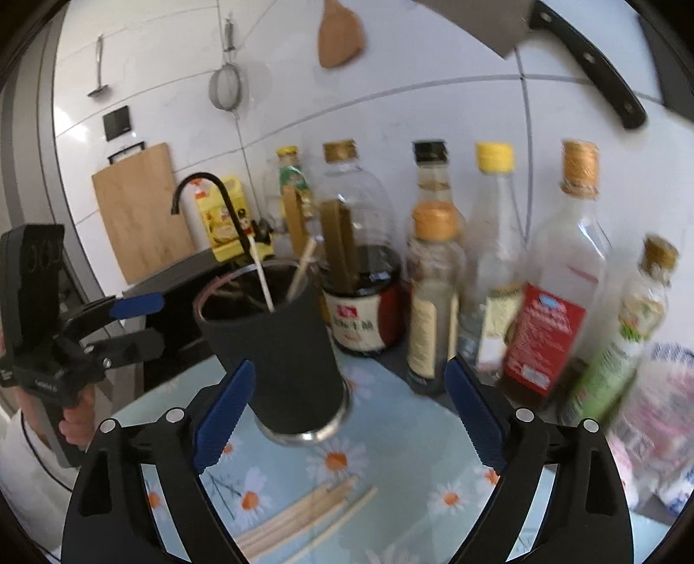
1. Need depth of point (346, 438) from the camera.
Approximately 24.5 cm
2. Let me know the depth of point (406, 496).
Approximately 17.9 cm
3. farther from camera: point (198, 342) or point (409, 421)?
Point (198, 342)
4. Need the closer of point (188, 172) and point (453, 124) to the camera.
Point (453, 124)
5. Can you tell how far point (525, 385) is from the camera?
Approximately 21.3 cm
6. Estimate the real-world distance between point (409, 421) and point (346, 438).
Approximately 6.7 cm
